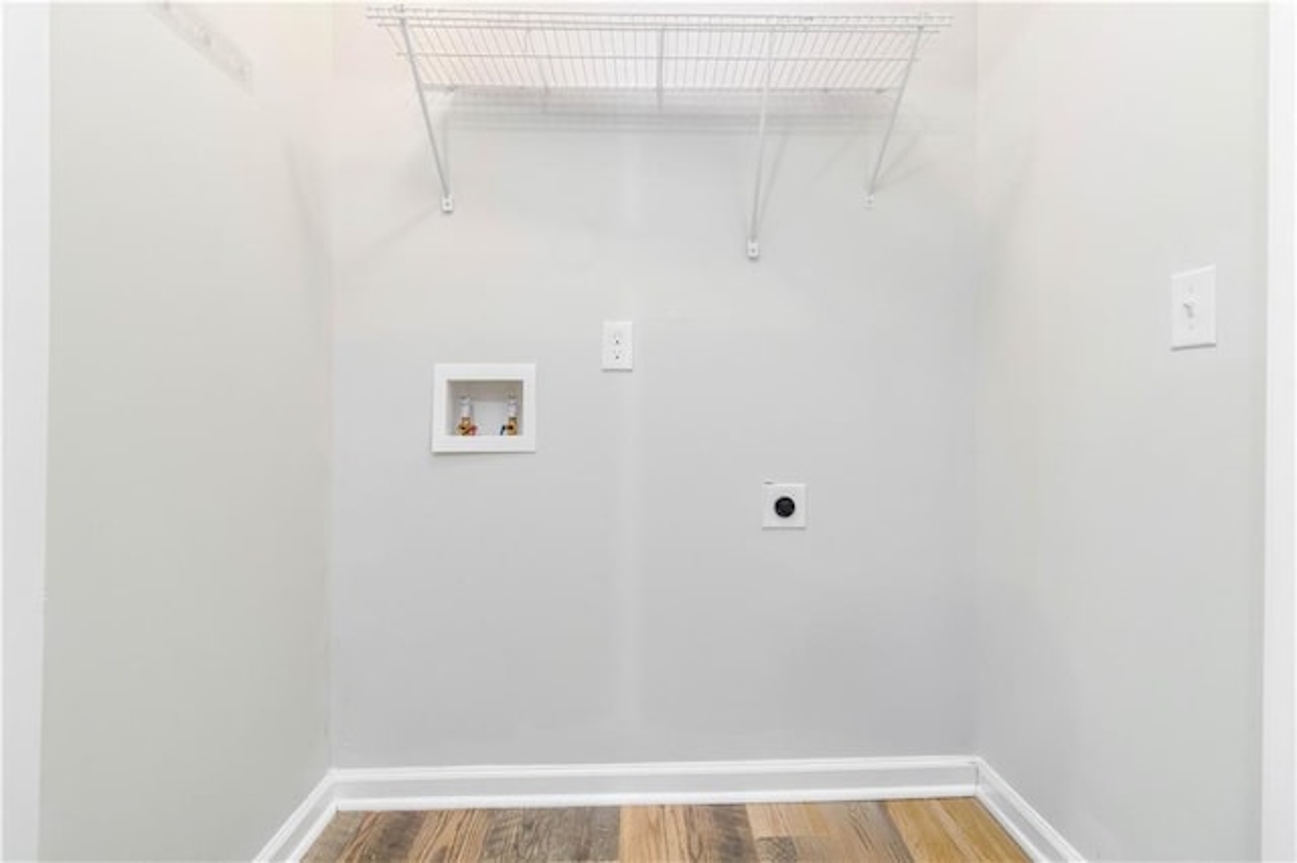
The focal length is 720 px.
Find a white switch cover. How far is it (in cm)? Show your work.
Location: (1194, 308)
Endpoints: (1190, 347), (1196, 270)
Size in the image = √((1196 − 1190)² + (347 − 270)²) = 77 px
True size ≈ 11.5 cm
Depth = focal length × true size ÷ size in the image = 720 × 11.5 ÷ 77 = 107.5 cm
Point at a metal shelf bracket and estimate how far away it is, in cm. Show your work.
Location: (760, 154)
Endpoints: (752, 260), (771, 31)
Size in the image = √((771 − 752)² + (260 − 31)²) = 230 px
True size ≈ 49.7 cm
Depth = focal length × true size ÷ size in the image = 720 × 49.7 ÷ 230 = 155.6 cm
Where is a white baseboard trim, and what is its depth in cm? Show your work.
Location: (651, 780)
Endpoints: (335, 793), (973, 774)
Size in the image = √((973 − 335)² + (793 − 774)²) = 638 px
True size ≈ 136.9 cm
Depth = focal length × true size ÷ size in the image = 720 × 136.9 ÷ 638 = 154.5 cm
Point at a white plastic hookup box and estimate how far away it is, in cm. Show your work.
Location: (485, 406)
Endpoints: (432, 410), (533, 402)
Size in the image = √((533 − 432)² + (410 − 402)²) = 101 px
True size ≈ 21.8 cm
Depth = focal length × true size ÷ size in the image = 720 × 21.8 ÷ 101 = 155.4 cm
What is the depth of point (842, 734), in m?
1.573
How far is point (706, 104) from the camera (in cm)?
156.1
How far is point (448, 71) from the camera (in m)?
1.544
